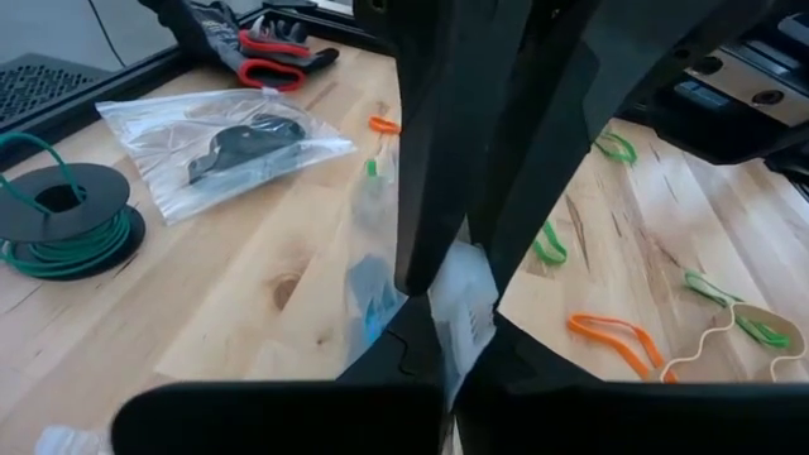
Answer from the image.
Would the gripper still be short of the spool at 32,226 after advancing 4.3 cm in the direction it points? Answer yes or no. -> Yes.
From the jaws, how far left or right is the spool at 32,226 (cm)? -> Best guess: 21.2 cm to the left.
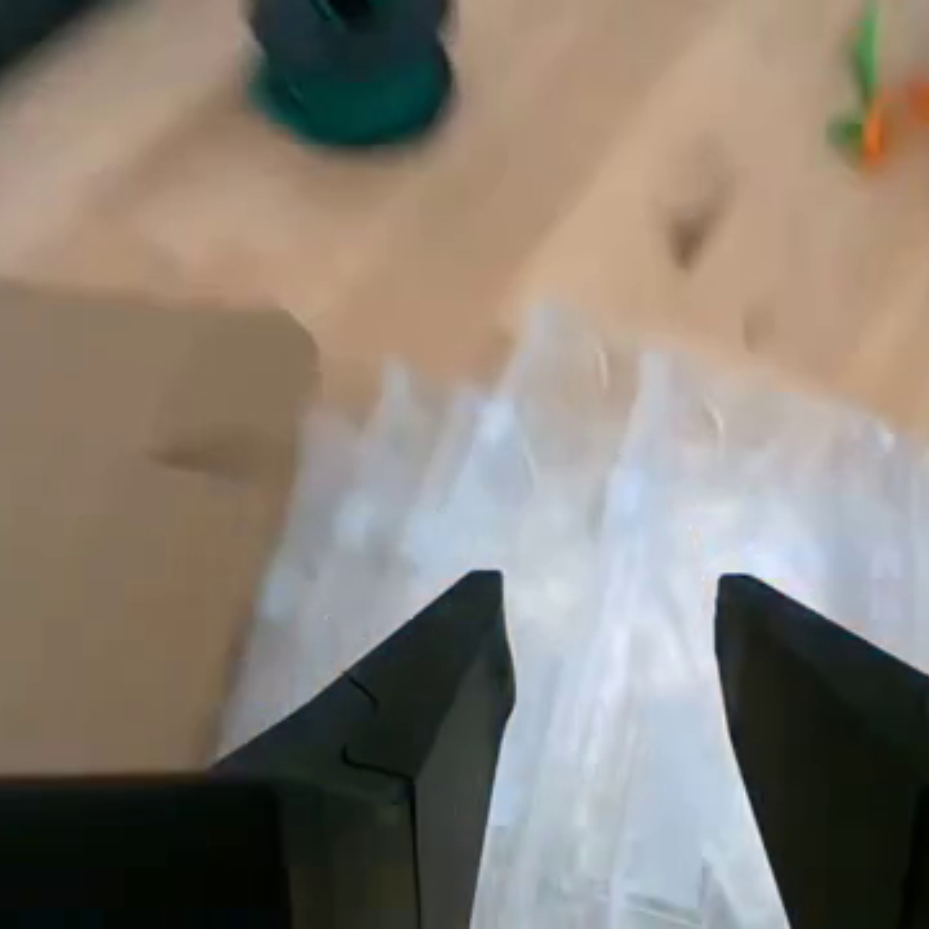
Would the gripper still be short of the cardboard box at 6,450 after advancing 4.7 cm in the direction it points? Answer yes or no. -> Yes.
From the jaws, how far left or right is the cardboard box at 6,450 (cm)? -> Best guess: 13.3 cm to the left.
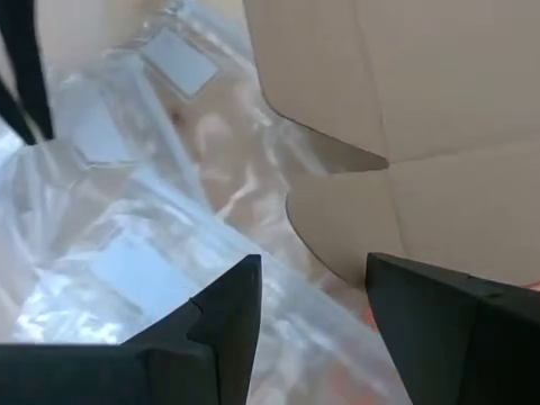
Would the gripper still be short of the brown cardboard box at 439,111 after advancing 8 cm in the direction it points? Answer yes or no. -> No.
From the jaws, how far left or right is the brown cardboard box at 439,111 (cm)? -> Best guess: 4.9 cm to the right.
